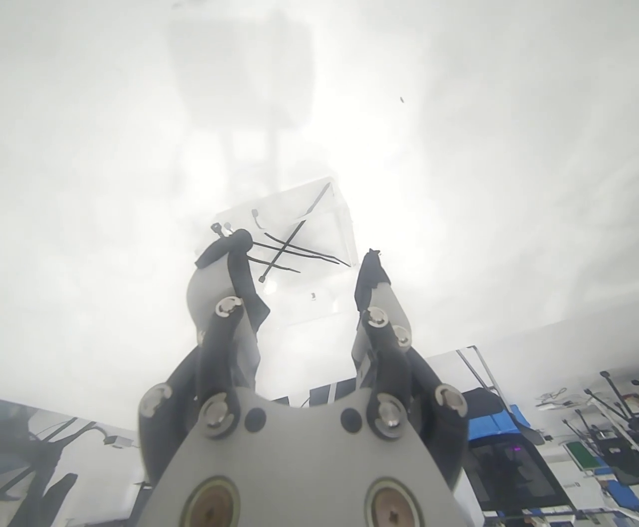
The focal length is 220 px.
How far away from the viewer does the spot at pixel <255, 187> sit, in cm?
Looks like 15.3 cm.
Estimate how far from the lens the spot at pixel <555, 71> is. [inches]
It's about 4.9 in away.
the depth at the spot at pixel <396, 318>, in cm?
About 8.6 cm from the camera.
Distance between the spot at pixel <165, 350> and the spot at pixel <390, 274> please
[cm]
Straight line: 27.3 cm.
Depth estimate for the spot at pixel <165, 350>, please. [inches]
Roughly 10.5 in from the viewpoint.
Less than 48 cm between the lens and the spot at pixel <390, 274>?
yep
